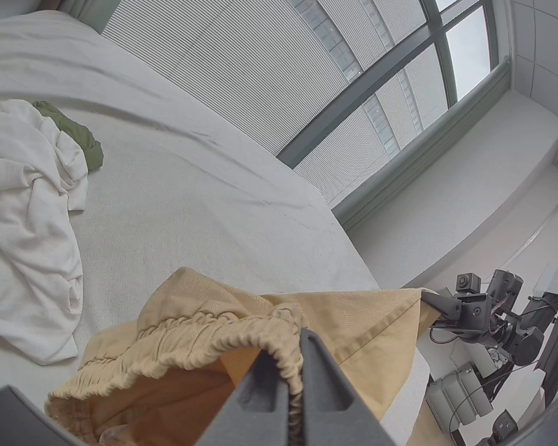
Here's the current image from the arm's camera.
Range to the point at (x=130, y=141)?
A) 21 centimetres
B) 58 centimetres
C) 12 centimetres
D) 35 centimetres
D) 35 centimetres

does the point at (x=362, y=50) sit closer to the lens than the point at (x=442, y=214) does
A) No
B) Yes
B) Yes

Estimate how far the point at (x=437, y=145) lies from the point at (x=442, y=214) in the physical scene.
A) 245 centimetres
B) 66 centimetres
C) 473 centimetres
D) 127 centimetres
B) 66 centimetres

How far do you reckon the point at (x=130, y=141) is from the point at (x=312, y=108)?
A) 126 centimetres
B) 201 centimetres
A) 126 centimetres

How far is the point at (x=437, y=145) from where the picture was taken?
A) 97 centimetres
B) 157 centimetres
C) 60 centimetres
B) 157 centimetres

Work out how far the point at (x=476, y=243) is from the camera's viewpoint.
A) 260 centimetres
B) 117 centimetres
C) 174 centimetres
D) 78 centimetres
C) 174 centimetres

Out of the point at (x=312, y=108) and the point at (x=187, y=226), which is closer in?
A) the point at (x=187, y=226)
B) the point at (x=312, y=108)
A) the point at (x=187, y=226)

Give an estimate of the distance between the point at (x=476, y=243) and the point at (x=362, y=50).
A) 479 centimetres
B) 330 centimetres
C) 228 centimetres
C) 228 centimetres

